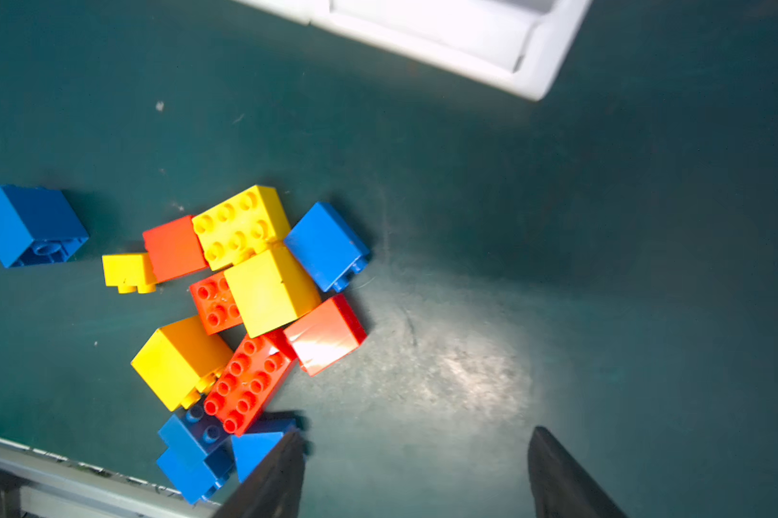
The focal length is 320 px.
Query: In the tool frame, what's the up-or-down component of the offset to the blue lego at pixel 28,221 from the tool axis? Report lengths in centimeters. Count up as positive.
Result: +2.6
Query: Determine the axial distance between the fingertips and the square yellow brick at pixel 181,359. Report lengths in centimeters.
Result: 8.8
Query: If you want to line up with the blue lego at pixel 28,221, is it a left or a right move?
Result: left
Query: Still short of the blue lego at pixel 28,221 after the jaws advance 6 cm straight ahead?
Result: yep
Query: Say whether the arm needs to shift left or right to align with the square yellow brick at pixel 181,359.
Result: left
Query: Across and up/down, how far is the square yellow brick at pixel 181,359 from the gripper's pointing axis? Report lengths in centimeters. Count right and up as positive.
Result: (-13.5, -3.9)
